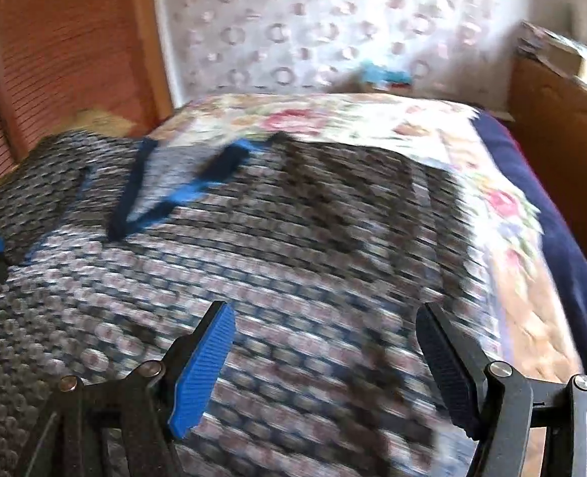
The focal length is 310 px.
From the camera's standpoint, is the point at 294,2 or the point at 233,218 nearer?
the point at 233,218

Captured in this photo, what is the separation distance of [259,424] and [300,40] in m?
2.10

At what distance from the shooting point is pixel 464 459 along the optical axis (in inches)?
4.44

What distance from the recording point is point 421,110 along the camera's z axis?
1.11 metres

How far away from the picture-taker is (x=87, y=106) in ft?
3.04

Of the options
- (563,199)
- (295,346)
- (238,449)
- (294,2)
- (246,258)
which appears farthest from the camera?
(294,2)

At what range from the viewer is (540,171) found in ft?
4.11

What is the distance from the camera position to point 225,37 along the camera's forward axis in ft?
5.98

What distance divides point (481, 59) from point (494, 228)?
1612 mm

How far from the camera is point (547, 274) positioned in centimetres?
47.5

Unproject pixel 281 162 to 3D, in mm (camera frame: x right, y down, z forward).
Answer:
(-13, -82, 334)

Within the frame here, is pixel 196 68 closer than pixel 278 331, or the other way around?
pixel 278 331

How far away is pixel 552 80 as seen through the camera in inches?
40.47

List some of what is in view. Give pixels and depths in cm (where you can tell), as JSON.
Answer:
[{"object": "wooden wardrobe", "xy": [50, 33]}, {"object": "floral bedsheet", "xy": [328, 119], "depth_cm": 110.0}]

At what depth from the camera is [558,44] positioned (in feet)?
2.94

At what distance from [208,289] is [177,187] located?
0.16 meters

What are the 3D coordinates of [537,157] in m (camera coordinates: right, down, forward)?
(1.304, -0.435, 1.274)

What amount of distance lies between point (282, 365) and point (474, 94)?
84.49 inches
